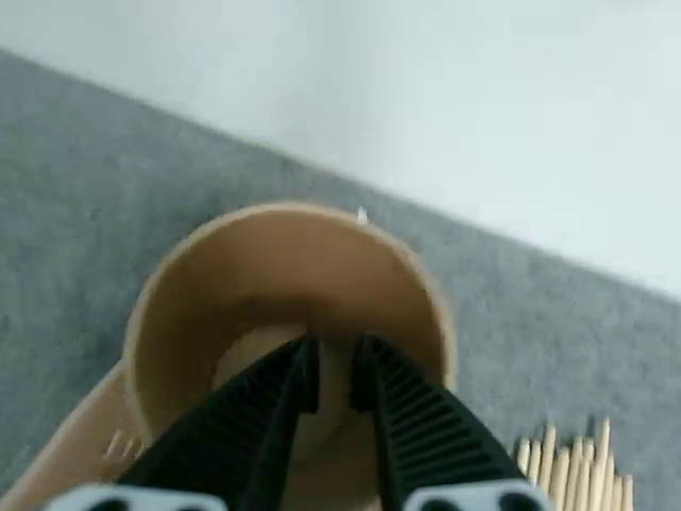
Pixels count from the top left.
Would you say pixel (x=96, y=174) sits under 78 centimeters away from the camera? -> Yes
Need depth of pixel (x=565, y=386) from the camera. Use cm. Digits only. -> 29.6
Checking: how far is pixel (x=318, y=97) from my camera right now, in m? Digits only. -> 0.341
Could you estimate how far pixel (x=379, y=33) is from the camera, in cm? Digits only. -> 28.4
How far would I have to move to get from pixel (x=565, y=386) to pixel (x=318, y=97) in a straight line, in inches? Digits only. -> 9.9
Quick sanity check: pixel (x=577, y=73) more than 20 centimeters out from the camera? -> Yes
